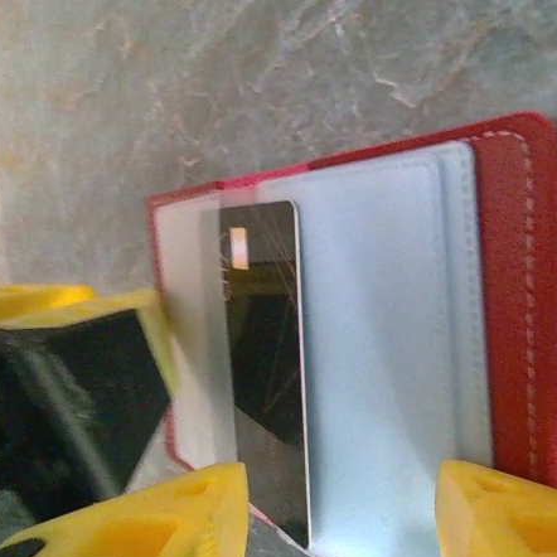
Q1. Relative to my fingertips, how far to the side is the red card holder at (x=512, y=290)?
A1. right: 2.8 cm

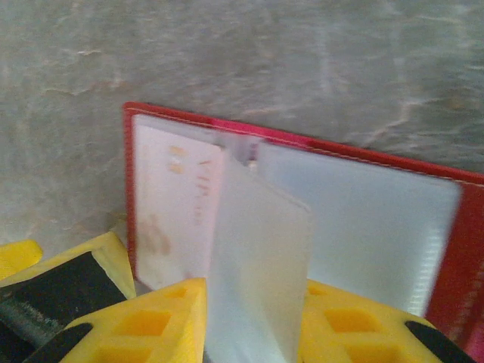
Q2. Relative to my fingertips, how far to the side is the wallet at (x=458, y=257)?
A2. right: 5.9 cm

